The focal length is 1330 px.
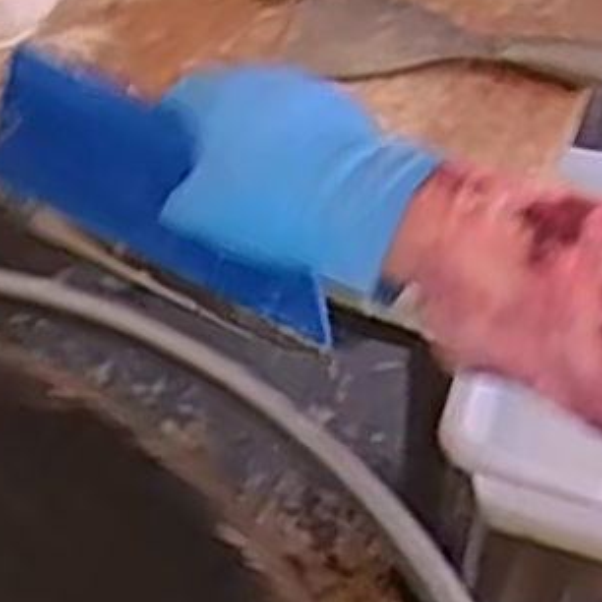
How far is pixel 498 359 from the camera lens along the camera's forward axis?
1.563ft

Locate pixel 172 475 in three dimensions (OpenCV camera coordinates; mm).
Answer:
(-55, 74, 581)

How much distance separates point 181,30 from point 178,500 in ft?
1.176

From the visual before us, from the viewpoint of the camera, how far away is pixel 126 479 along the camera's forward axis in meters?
0.583

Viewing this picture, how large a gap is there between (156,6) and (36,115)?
28.9 centimetres

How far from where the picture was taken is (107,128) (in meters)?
0.571

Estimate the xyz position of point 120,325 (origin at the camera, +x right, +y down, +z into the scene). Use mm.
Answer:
(-93, 12, 693)

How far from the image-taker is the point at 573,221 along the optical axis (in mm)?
444

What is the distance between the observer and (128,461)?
0.589m

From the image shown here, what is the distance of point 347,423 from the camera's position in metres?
1.300

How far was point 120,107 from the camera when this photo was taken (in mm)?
563

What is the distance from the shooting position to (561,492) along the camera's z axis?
2.492ft

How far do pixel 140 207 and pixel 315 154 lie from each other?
0.128 metres

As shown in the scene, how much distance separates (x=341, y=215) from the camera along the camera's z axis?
48.1 cm

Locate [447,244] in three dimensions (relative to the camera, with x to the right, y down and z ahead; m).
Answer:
(0.050, -0.019, 0.455)
